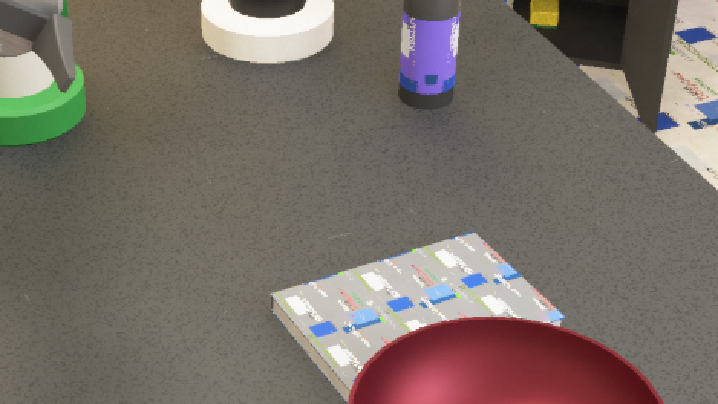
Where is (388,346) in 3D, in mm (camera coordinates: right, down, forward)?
(18, 92, 941)

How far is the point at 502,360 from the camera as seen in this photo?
0.97m

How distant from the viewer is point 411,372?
95.5 cm

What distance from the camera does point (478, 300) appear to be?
3.449 feet

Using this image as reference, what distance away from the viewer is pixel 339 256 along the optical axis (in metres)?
1.11

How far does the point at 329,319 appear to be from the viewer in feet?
3.37

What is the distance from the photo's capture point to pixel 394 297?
105.1cm

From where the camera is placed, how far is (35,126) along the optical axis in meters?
1.22

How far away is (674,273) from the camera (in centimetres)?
111.0

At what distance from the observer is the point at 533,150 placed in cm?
124.8

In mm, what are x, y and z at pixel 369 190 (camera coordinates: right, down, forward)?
(9, -9, 1190)
